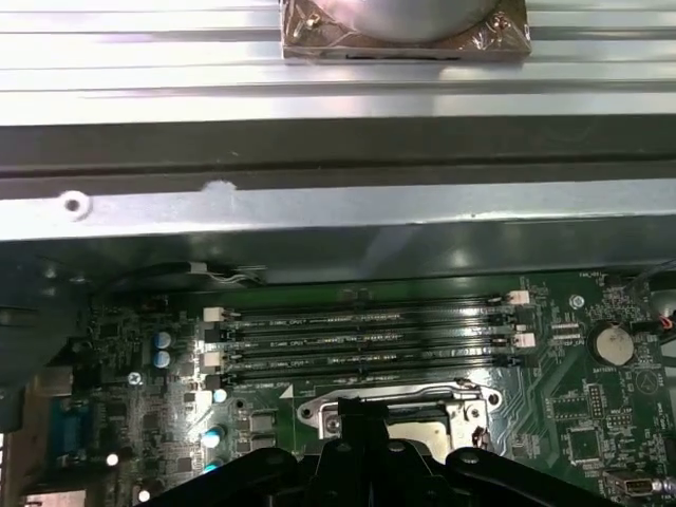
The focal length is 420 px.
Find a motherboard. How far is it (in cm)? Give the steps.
Position in the image: (536, 370)
Edge pixels: (73, 390), (666, 387)
Size in pixels = sqrt((666 - 73)**2 + (390 - 387)**2) = 593 px
True size ~ 29.7 cm
Distance from the camera = focal length * true size / size in pixels = 420 * 29.7 / 593 = 21.0 cm
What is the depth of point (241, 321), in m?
0.210
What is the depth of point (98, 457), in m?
0.198
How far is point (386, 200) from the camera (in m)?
0.070
